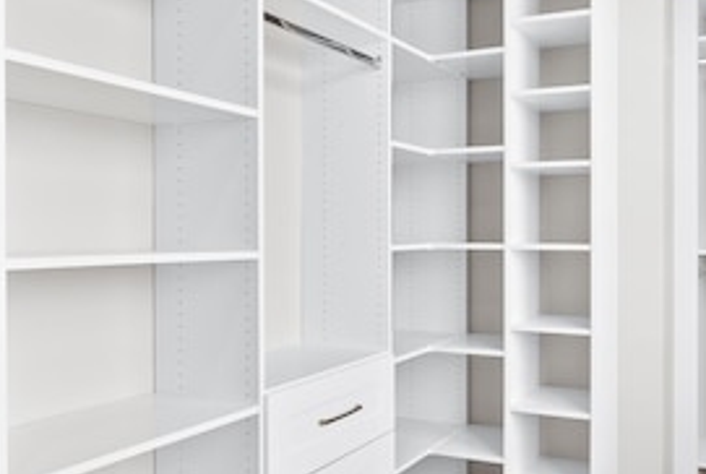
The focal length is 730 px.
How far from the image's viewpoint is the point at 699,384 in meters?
3.02

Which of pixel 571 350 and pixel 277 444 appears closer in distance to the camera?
pixel 277 444

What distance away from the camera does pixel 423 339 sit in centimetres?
299

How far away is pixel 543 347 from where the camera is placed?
3.05 metres

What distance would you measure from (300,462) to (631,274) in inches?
58.8

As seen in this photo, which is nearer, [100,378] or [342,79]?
[100,378]

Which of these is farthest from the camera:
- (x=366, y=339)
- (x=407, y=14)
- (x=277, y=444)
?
(x=407, y=14)

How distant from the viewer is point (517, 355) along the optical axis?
2.65m

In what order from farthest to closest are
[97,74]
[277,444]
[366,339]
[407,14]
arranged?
[407,14], [366,339], [277,444], [97,74]

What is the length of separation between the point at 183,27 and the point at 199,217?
1.66ft

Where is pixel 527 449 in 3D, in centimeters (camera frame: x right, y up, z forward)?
(68, -82, 276)

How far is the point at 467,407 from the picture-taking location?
10.5 feet

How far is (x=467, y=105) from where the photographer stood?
3.20 m

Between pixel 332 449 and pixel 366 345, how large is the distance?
48 centimetres

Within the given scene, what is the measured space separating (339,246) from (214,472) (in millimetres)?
915

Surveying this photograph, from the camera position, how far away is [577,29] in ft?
8.73

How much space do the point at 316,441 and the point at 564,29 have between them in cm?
171

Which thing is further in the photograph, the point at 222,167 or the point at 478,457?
the point at 478,457

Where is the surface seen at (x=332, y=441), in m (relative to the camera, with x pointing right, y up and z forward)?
(-0.05, -0.60, 2.19)

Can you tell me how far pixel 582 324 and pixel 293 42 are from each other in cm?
147

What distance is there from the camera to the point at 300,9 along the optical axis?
2431 millimetres

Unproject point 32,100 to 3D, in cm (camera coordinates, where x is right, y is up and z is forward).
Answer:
(-70, 31, 184)

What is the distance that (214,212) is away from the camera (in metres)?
2.03
